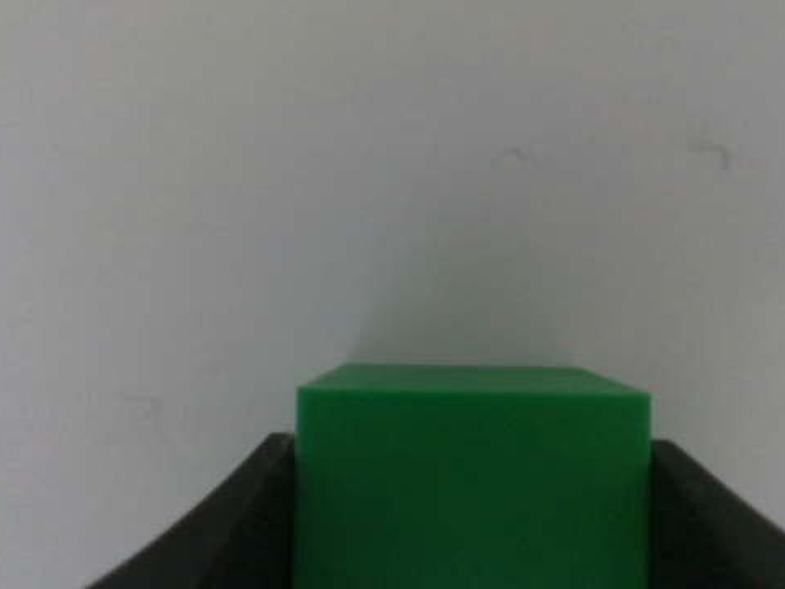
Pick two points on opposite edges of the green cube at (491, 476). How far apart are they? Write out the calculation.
Physical size ≈ 5.1 cm
Edge pixels: (296, 476), (646, 476)
Size in the image = 646 − 296 = 350 px
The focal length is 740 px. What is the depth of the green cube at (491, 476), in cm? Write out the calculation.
Depth = focal length × physical size / size in the image = 740 × 5.1 / 350 = 10.8 cm
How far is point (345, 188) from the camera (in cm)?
15.9
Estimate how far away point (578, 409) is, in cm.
10.9
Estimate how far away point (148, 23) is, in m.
0.16
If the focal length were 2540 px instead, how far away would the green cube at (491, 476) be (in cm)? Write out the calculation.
Depth = focal length × physical size / size in the image = 2540 × 5.1 / 350 = 37.0 cm
